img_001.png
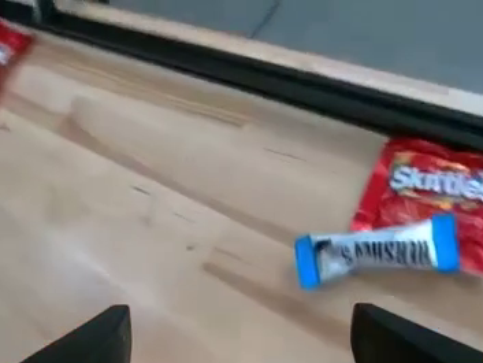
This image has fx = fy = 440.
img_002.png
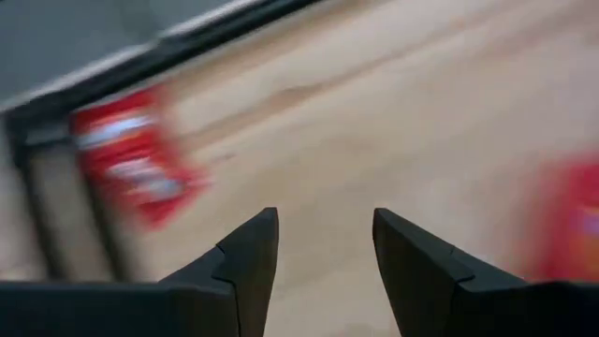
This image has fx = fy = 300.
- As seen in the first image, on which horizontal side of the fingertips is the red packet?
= right
